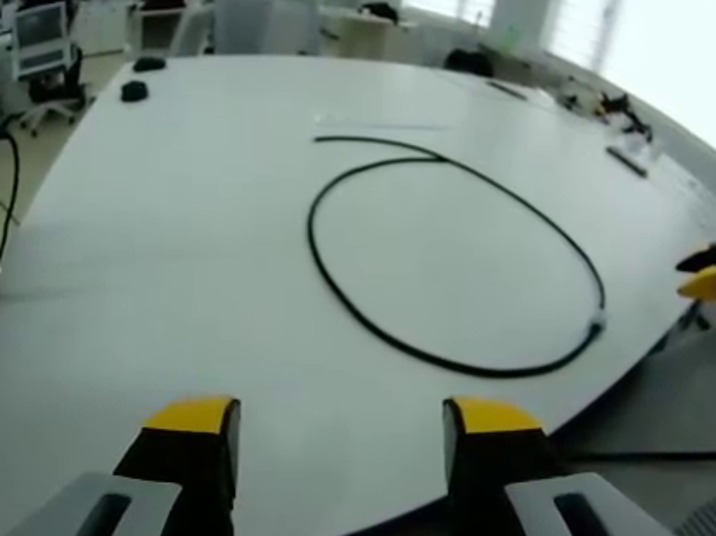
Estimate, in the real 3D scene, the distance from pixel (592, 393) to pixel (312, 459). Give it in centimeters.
26.1
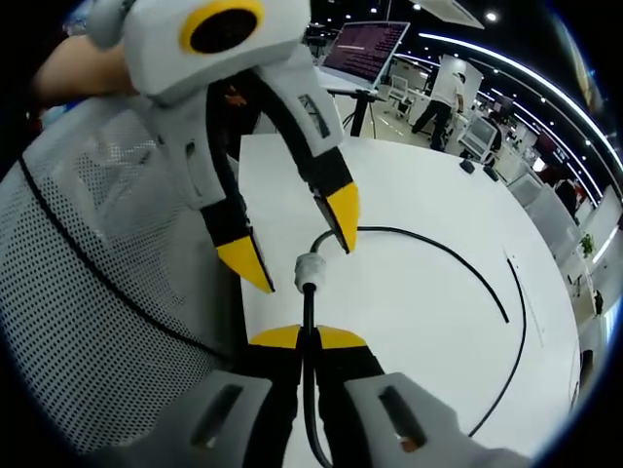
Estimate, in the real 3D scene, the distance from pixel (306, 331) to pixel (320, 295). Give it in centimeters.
11.8
